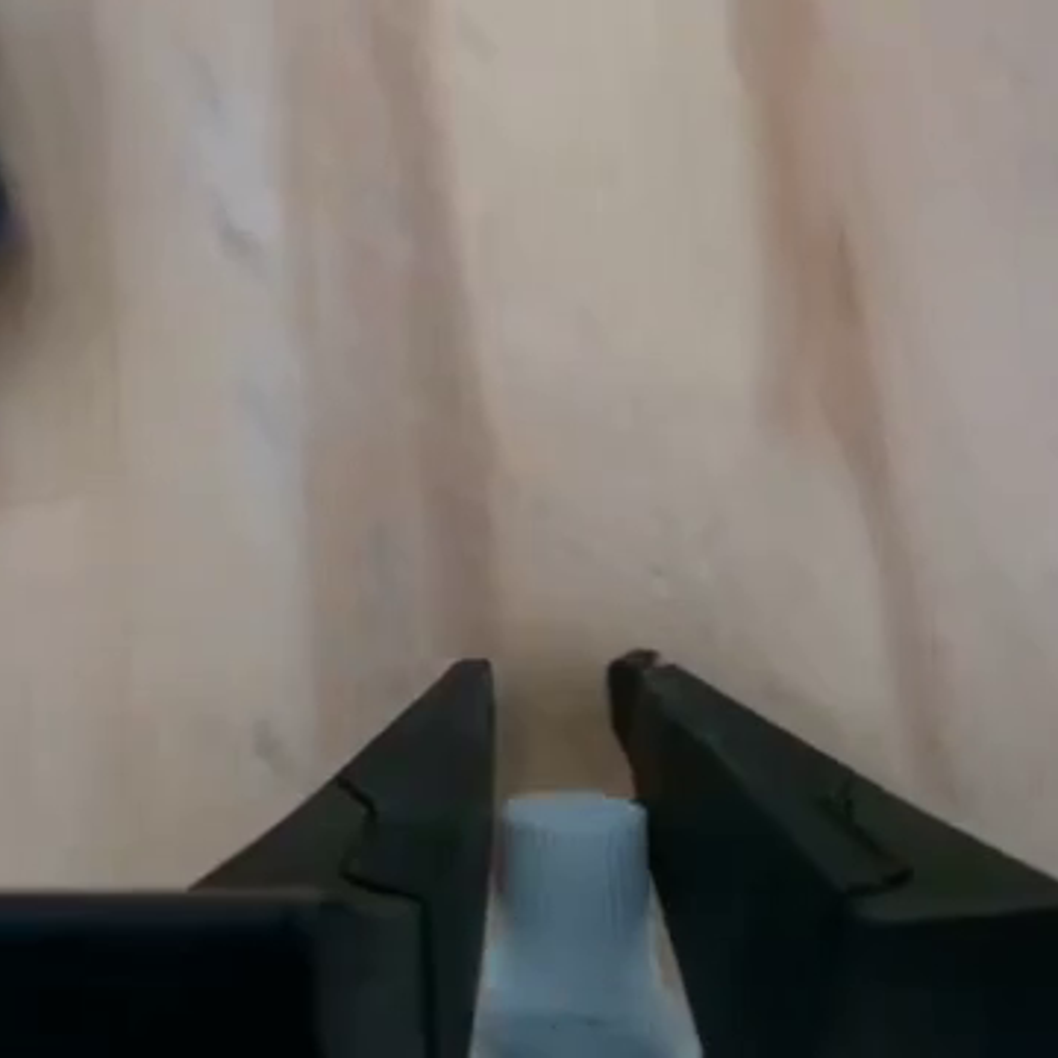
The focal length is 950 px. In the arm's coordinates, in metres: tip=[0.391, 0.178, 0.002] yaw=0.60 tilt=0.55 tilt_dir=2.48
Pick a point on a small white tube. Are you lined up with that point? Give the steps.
Small white tube: pixel (574, 909)
Going straight down, the gripper lands at: (558, 696)
Gap right in the image ≈ 0.003 m
Gap up in the image ≈ -0.021 m
Image right, in the arm's axes = (cos(yaw), sin(yaw)) = (cos(0.60), sin(0.60)) = (0.825, 0.565)
Image up, in the arm's axes = (-sin(yaw), cos(yaw)) = (-0.565, 0.825)
Move = gap right · image right + gap up · image up = 0.003 · (0.825, 0.565) + (-0.021) · (-0.565, 0.825) = (0.014, -0.016) m
Target = tip + move = (0.391, 0.178) + (0.014, -0.016) = (0.405, 0.162) m
Length of the move = √(0.014² + (-0.016)²) = 0.021 m
Lined up (within 0.02 m)? 0.021 ≥ 0.02, so no
